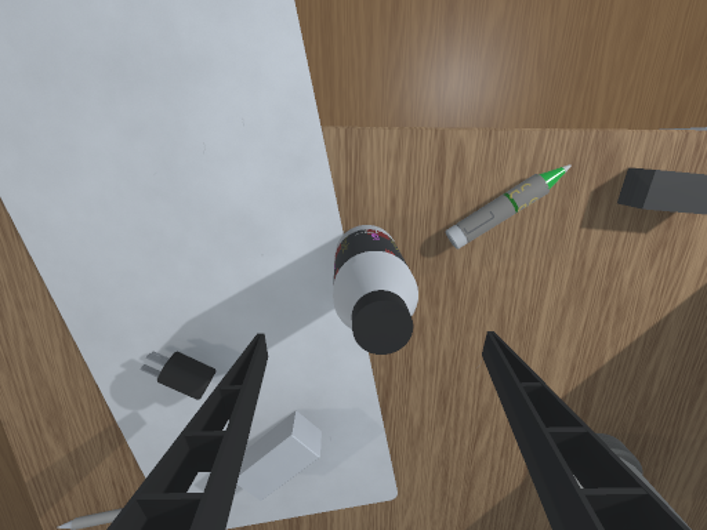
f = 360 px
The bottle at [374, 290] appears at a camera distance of 18.5 cm.
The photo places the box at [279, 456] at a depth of 31.3 cm.
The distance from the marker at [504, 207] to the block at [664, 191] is 11.3 cm.
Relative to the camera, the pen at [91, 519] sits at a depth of 36.3 cm.
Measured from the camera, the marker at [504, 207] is 26.5 cm away.
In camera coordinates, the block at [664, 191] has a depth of 25.7 cm.
